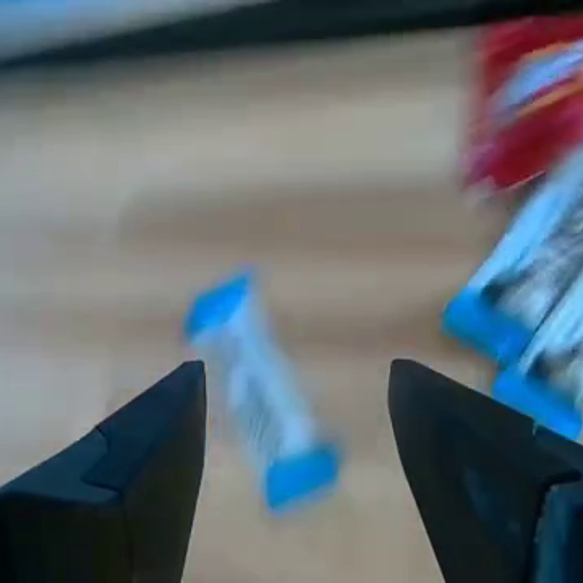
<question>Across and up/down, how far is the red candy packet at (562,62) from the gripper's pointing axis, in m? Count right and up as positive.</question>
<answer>(0.103, 0.068)</answer>
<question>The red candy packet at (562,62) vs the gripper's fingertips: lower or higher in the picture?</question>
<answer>higher</answer>
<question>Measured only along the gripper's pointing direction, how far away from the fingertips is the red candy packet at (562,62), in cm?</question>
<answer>11.7</answer>
